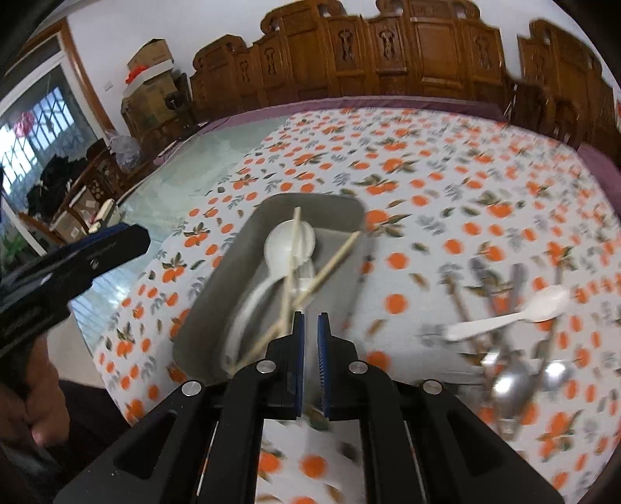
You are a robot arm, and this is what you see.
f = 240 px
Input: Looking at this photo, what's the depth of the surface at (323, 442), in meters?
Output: 0.148 m
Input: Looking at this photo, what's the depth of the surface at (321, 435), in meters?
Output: 0.152 m
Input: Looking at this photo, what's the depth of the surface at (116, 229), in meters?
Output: 0.130 m
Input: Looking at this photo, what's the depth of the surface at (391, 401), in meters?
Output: 0.061 m
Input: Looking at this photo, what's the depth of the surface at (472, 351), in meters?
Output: 0.158 m
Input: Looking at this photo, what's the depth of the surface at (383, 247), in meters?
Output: 0.250 m
